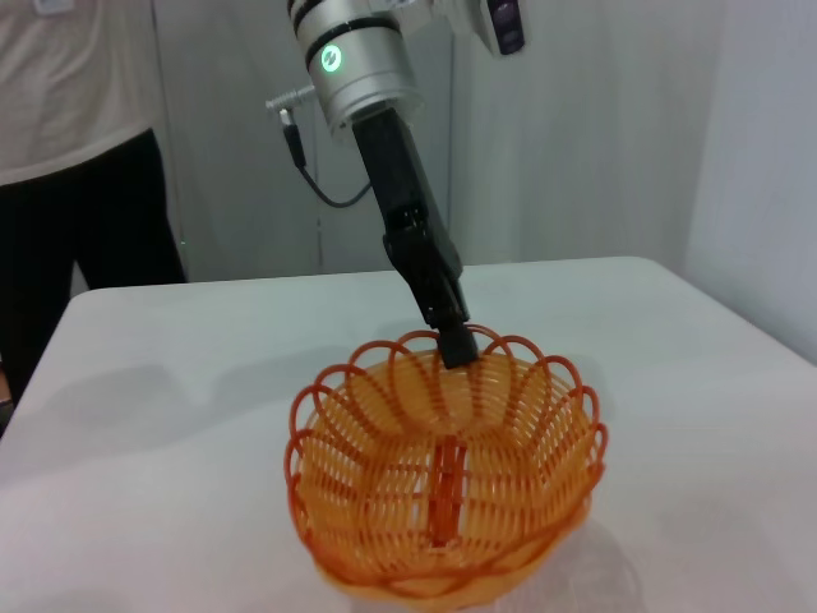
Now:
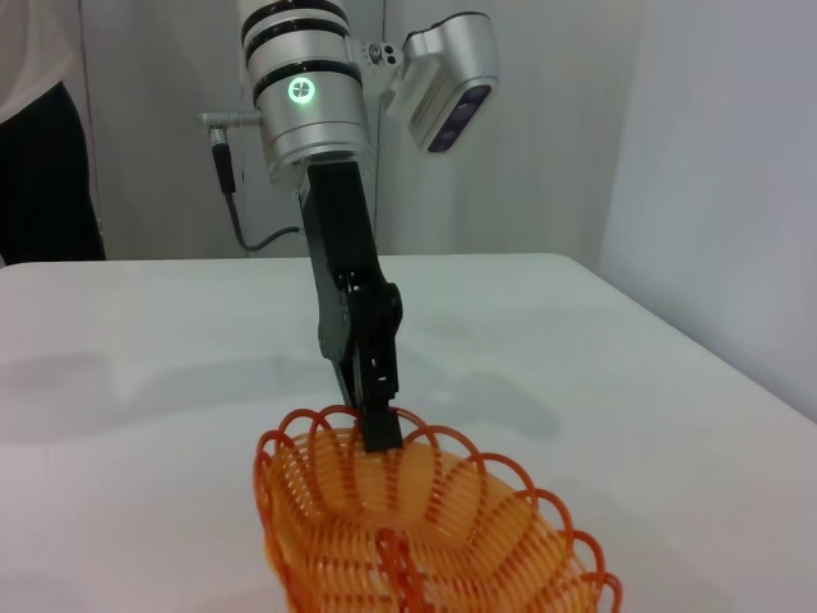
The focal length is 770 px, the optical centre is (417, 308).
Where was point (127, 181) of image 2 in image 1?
[205, 192]
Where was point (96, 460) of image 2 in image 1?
[166, 495]
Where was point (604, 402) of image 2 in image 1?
[694, 427]
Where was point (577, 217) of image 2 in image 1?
[660, 220]
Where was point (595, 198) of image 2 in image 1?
[679, 199]
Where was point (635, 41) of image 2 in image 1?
[720, 32]
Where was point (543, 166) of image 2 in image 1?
[622, 166]
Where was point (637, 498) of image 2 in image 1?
[734, 539]
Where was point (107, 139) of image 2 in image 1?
[186, 152]
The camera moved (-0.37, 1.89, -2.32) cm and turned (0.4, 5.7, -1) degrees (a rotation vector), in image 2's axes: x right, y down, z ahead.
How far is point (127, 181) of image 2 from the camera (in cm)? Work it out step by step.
In image 1: (205, 192)
Lens distortion: small
Corrected for the turn = (205, 192) rotated by (-0.4, -5.7, 1) degrees = (122, 189)
Shift in y = 189 - 181 = 8 px, too small to triangulate
Estimated depth ≈ 168.6 cm
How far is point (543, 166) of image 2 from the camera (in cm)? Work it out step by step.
In image 1: (622, 166)
Lens distortion: small
Corrected for the turn = (622, 166) rotated by (-0.4, -5.7, 1) degrees = (544, 177)
Shift in y = 177 - 166 = 11 px
Pixels from centre = 177 - 308 = -131 px
Depth = (focal length * move down - pixels from centre * move ahead) / shift = (770 * 1.89 - (-131) * (-2.32)) / 11 = (1455.3 - 303.92) / 11 = 1151.38 / 11 = 104.7 cm
